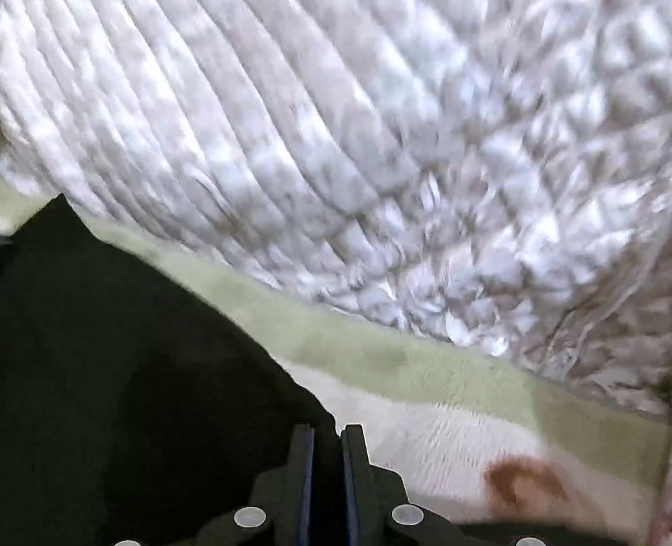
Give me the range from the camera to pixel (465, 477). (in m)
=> 0.185 metres
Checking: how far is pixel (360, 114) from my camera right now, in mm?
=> 248 millimetres
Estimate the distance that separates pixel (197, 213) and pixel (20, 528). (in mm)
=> 280 millimetres
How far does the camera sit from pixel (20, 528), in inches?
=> 4.6 inches
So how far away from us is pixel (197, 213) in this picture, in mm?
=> 336 millimetres
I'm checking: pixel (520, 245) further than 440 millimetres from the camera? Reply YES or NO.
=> NO
